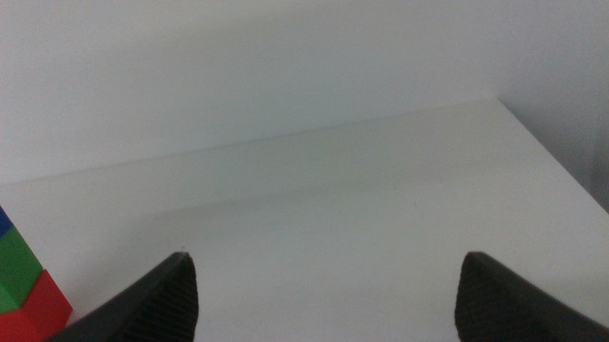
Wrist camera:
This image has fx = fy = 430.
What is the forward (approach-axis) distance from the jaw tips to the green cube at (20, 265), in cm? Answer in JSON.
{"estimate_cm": 19.4}
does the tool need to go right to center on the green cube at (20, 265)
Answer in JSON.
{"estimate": false}
